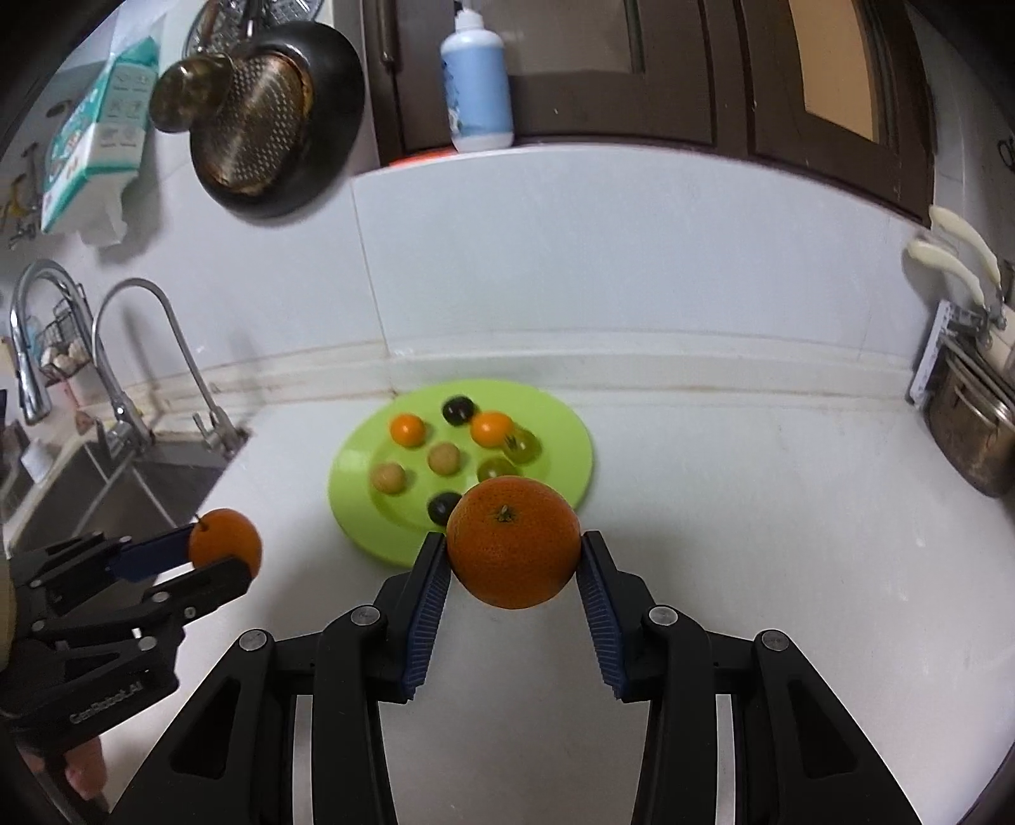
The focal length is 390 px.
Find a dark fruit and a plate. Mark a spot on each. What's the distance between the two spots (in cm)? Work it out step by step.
Dark fruit: at (438, 508), depth ≈ 26.4 cm
Plate: at (389, 528), depth ≈ 26.9 cm
Gap across the image ≈ 4.2 cm
Depth gap = 26.9 - 26.4 = 0.5 cm
Distance = √(gap across the image² + depth gap²) = √(4.2² + 0.5²) = 4.2 cm
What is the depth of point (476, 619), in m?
0.223
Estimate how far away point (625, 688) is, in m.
0.065
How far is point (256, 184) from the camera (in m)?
0.254
